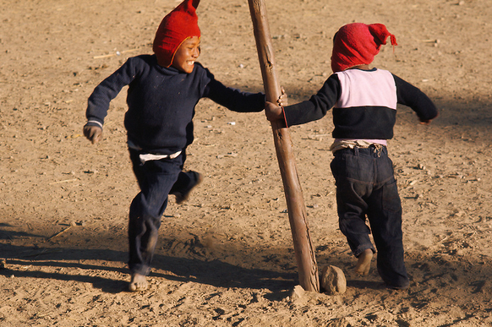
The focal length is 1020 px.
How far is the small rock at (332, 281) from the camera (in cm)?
621.9
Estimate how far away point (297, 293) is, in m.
6.187
